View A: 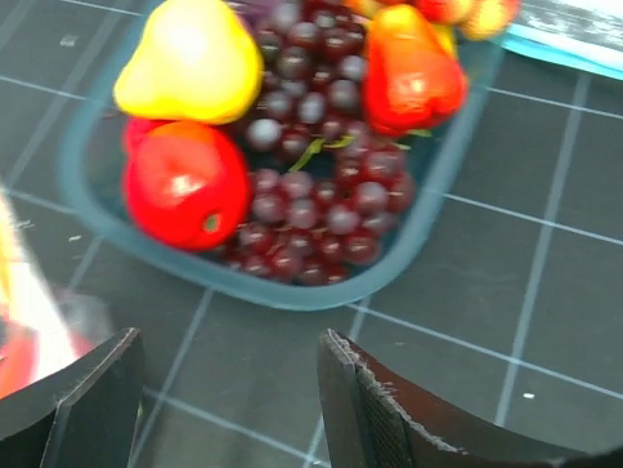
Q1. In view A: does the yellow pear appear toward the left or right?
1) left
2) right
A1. 1

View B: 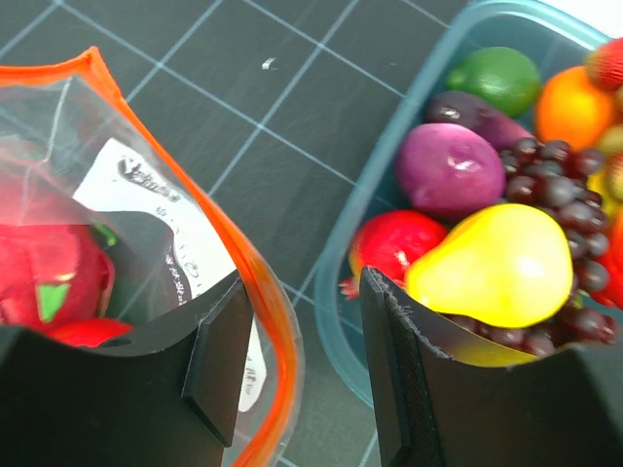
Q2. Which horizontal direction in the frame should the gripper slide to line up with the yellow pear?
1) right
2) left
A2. 1

